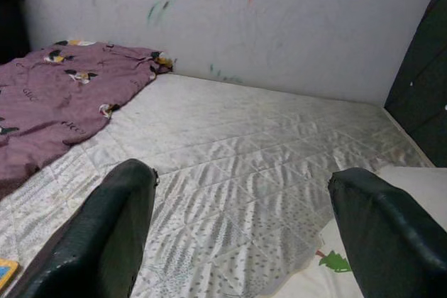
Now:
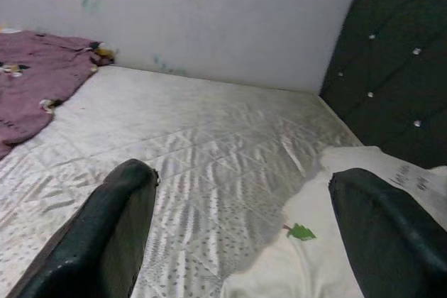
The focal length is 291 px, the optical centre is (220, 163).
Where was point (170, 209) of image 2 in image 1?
[203, 219]
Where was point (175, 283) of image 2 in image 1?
[196, 297]
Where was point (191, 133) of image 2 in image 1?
[237, 141]
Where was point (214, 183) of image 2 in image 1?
[253, 195]
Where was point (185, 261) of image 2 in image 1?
[210, 275]
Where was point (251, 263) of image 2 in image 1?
[276, 289]
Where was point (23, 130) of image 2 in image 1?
[81, 132]
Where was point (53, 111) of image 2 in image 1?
[110, 115]
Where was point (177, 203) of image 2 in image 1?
[210, 213]
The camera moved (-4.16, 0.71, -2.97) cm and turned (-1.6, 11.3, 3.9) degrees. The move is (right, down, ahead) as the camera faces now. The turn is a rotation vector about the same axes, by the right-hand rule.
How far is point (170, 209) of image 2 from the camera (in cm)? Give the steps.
Same point in image 1: (203, 219)
Lens distortion: small
With the camera's turn undone = (203, 219) rotated by (1.6, -11.3, -3.9) degrees = (148, 215)
Parallax in x = 148 - 170 = -22 px
Pixels from centre = 148 - 220 = -72 px
Depth = (focal length * move right - pixels from centre * move ahead) / parallax = (291 * (-4.16) - (-72) * (-2.97)) / (-22) = (-1210.56 - 213.84) / (-22) = -1424.4 / (-22) = 64.7 cm
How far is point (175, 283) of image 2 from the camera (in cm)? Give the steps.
Same point in image 1: (196, 297)
Lens distortion: small
With the camera's turn undone = (196, 297) rotated by (1.6, -11.3, -3.9) degrees = (146, 295)
Parallax in x = 146 - 175 = -29 px
Pixels from centre = 146 - 220 = -74 px
Depth = (focal length * move right - pixels from centre * move ahead) / parallax = (291 * (-4.16) - (-74) * (-2.97)) / (-29) = (-1210.56 - 219.78) / (-29) = -1430.34 / (-29) = 49.3 cm
